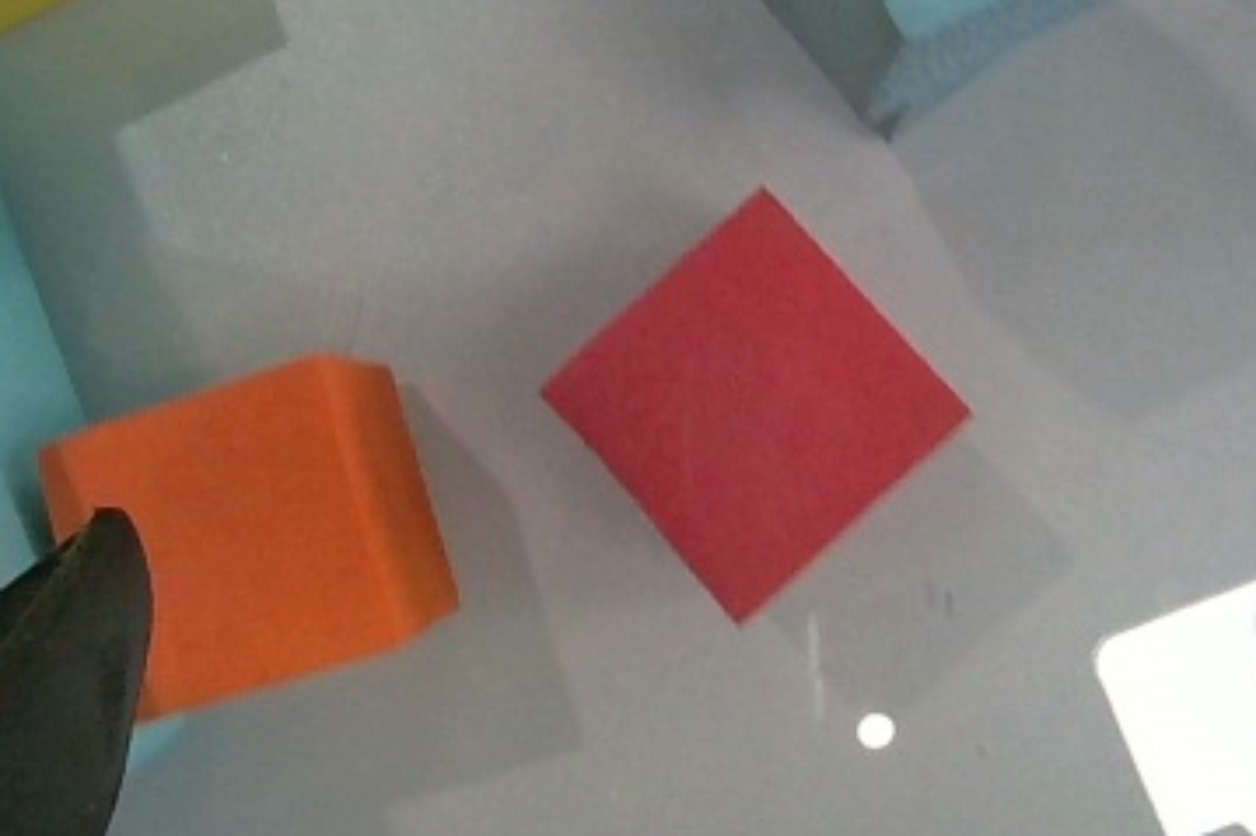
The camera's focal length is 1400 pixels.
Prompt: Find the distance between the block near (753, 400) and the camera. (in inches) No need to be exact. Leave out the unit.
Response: 10

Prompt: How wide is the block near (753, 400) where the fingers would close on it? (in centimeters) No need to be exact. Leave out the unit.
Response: 6

